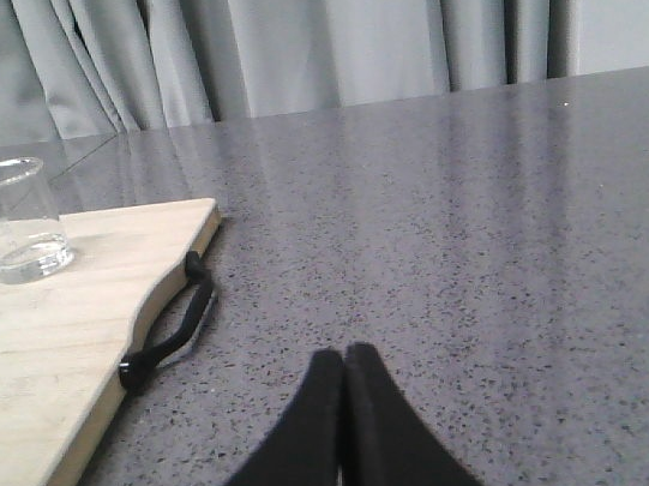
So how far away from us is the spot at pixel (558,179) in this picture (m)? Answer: 0.408 m
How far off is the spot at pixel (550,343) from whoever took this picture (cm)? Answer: 24.9 cm
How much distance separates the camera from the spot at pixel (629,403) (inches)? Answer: 8.3 in
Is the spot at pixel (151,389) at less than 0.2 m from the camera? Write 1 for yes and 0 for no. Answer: 0
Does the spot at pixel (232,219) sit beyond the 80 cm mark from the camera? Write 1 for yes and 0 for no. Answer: 0
